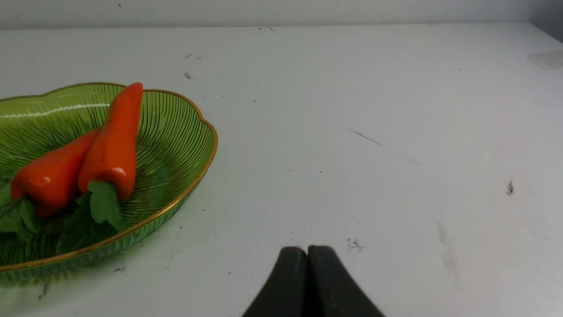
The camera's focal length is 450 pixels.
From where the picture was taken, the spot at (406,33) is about 702 mm away.
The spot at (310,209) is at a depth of 364 mm.
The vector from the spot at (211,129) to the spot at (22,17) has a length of 513 mm.
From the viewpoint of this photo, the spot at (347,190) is 384 mm away.
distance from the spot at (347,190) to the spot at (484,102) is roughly 234 mm
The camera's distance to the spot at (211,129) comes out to 386 mm.
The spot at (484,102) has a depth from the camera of 511 mm.
